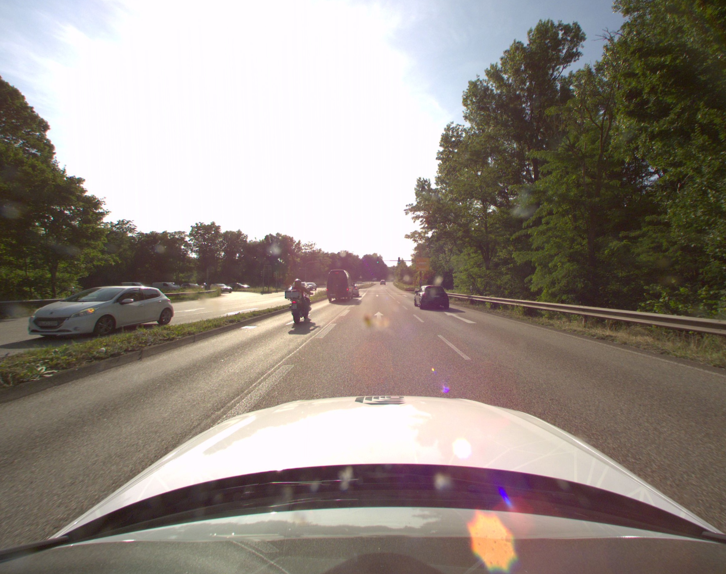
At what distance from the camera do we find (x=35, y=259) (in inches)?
747

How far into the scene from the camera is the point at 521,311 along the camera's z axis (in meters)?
13.4

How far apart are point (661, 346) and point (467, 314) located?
8.56 metres

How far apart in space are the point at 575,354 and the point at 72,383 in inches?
366

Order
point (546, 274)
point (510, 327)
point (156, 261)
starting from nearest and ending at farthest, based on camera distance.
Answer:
1. point (510, 327)
2. point (546, 274)
3. point (156, 261)

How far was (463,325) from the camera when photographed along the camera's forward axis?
10737 millimetres

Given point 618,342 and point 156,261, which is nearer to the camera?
point 618,342

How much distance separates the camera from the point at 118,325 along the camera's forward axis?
9557mm

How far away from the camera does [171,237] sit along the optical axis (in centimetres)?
7130

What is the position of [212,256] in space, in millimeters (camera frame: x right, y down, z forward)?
(-35340, -7033, 71949)

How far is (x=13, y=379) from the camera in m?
4.82

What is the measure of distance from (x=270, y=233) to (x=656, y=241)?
74062mm

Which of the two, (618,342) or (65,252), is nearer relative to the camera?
(618,342)

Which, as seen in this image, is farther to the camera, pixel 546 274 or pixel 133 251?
pixel 133 251

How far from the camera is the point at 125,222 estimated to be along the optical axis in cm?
7336

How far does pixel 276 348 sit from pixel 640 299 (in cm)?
1423

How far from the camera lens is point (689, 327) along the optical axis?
19.9ft

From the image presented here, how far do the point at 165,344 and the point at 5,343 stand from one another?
4106 mm

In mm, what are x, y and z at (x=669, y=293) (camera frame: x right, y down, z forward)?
(9589, 195, 8913)

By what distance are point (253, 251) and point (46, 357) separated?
2849 inches

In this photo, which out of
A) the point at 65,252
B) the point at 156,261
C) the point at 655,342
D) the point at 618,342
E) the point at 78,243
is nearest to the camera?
the point at 655,342

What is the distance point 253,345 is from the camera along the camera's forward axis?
25.5 feet

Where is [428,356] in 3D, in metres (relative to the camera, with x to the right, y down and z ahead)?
(1.37, 1.43, 6.15)
